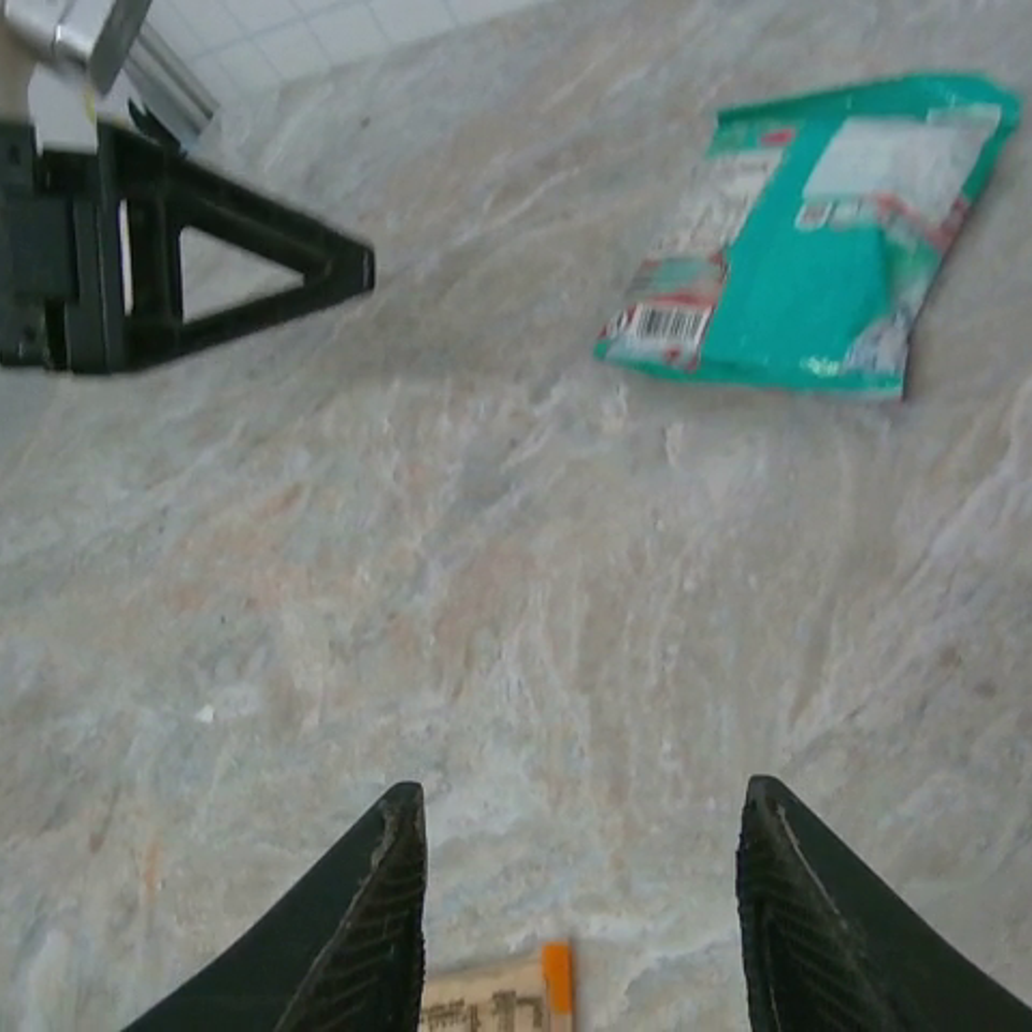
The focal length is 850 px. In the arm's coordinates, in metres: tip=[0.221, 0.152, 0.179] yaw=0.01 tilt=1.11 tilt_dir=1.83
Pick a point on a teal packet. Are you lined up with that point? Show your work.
Teal packet: pixel (790, 269)
Where the gripper would land, going straight down: (868, 975)
Error right in the picture ~ 0.021 m, ignoring height (the point only appears left of the landing spot because of the viewpoint)
Error up in the picture ~ 0.233 m
Picture right, in the arm's axes = (cos(yaw), sin(yaw)) = (cos(0.01), sin(0.01)) = (1.000, 0.010)
Picture up, in the arm's axes = (-sin(yaw), cos(yaw)) = (-0.010, 1.000)
Move = error right * picture right + error up * picture up = 0.021 * (1.000, 0.010) + 0.233 * (-0.010, 1.000) = (0.019, 0.233) m
Target = tip + move = (0.221, 0.152) + (0.019, 0.233) = (0.240, 0.385) m
Length of the move = sqrt(0.019**2 + 0.233**2) = 0.234 m
Lined up (within 0.02 m)? 0.234 >= 0.02, so no
